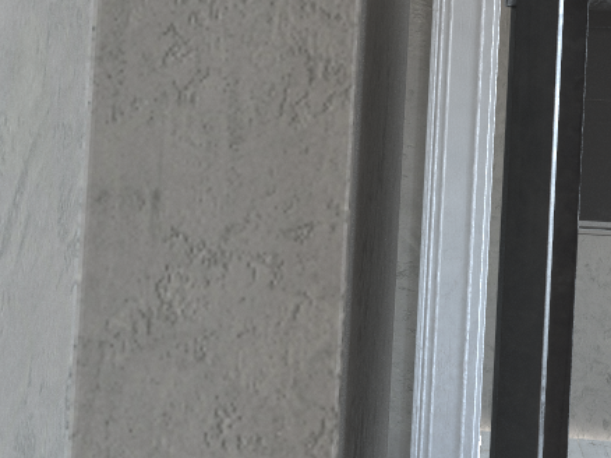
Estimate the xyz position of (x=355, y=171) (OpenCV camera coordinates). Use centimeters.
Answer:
(4, -4, 89)

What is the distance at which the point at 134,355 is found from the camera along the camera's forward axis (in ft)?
2.97

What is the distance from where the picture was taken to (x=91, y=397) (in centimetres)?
91

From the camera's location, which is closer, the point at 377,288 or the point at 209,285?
the point at 209,285

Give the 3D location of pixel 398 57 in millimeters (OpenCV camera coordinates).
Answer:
(91, -168, 1207)

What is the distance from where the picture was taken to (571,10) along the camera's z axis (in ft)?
2.57

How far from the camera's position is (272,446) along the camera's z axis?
893mm

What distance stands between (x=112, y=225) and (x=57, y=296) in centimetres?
7

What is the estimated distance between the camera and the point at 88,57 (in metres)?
0.90

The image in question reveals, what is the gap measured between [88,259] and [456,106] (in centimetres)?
304

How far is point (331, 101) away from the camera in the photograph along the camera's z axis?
0.88m

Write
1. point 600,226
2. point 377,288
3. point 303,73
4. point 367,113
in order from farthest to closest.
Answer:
point 377,288 > point 367,113 > point 303,73 > point 600,226

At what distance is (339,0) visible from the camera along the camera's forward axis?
87 centimetres

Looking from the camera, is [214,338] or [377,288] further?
[377,288]

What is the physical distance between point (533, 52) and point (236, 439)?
0.34 metres

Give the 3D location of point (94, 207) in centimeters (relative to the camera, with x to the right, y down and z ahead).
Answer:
(-15, -2, 91)

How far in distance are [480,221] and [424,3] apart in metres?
0.71

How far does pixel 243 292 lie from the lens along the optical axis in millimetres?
893

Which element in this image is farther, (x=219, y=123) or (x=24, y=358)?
(x=219, y=123)

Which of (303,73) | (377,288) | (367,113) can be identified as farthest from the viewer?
(377,288)

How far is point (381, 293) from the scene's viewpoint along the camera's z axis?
116 centimetres

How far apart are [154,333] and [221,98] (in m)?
0.18

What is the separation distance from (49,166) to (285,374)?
0.73 feet
